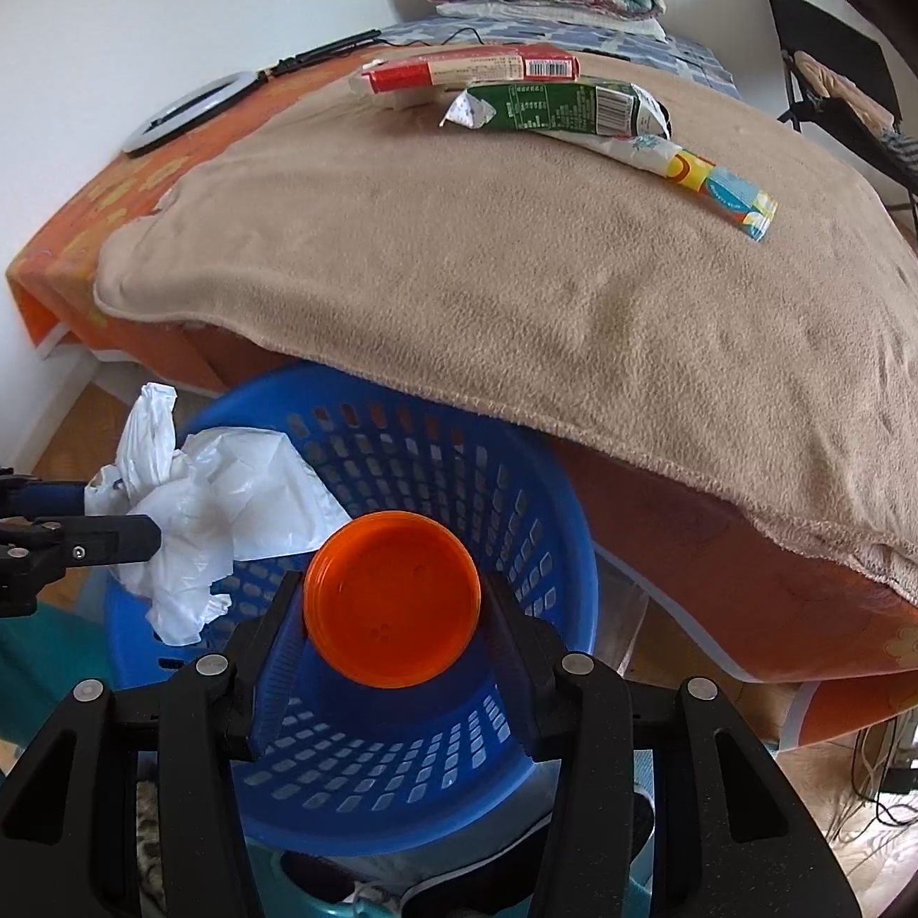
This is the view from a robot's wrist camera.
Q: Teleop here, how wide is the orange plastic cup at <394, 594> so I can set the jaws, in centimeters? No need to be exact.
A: around 4 cm
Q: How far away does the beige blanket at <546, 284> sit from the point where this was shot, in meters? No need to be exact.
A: around 0.15 m
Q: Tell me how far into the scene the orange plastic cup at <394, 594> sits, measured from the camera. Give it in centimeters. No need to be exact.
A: around 11 cm
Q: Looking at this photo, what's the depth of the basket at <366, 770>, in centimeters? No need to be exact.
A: around 23 cm
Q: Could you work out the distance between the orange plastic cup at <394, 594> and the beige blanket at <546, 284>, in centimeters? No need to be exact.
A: around 13 cm
